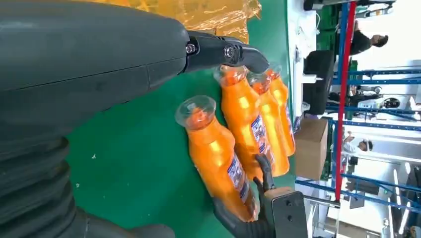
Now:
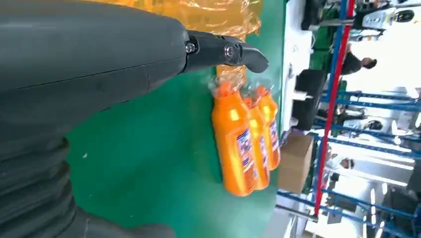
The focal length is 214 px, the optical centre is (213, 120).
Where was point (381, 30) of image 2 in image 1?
[389, 3]
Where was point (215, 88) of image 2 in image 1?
[221, 77]
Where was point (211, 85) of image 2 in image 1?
[216, 74]
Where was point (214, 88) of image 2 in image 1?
[220, 77]
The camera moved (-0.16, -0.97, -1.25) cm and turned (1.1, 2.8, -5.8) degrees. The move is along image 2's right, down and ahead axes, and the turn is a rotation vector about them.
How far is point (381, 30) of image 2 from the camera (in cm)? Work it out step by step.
In image 1: (389, 3)
Lens distortion: small
Corrected for the turn = (389, 3) rotated by (-1.1, -2.8, 5.8) degrees = (381, 30)
Disparity in x = 381 - 381 = 0 px, too small to triangulate
Depth by eye ≈ 312.6 cm
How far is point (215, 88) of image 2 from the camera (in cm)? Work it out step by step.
In image 1: (221, 77)
Lens distortion: small
Corrected for the turn = (221, 77) rotated by (-1.1, -2.8, 5.8) degrees = (215, 82)
Disparity in y = 82 - 88 = -6 px, too small to triangulate
Depth by eye ≈ 41.6 cm
